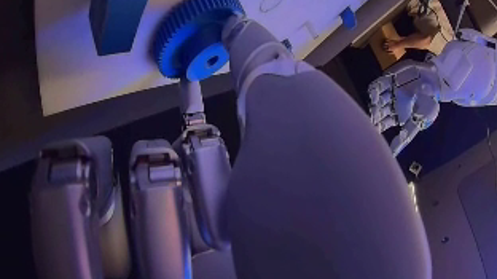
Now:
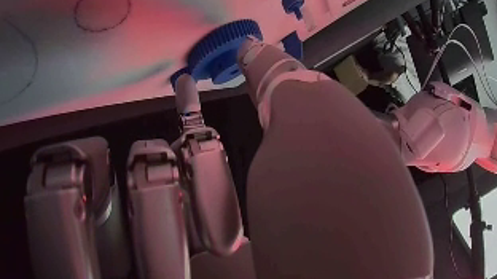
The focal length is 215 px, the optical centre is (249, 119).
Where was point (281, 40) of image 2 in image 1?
[339, 15]
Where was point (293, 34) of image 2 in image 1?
[348, 8]
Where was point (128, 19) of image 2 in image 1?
[276, 4]
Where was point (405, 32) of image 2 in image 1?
out of view
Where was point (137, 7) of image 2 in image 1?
out of view
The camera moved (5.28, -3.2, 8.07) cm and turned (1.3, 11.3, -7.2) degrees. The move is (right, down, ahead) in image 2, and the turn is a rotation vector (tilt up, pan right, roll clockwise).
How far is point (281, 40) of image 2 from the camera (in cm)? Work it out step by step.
Same point in image 1: (339, 15)
Lens distortion: too large to triangulate
Estimated depth ≈ 22.9 cm
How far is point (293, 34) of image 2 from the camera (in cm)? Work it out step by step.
Same point in image 1: (348, 8)
Lens distortion: too large to triangulate
Estimated depth ≈ 22.1 cm
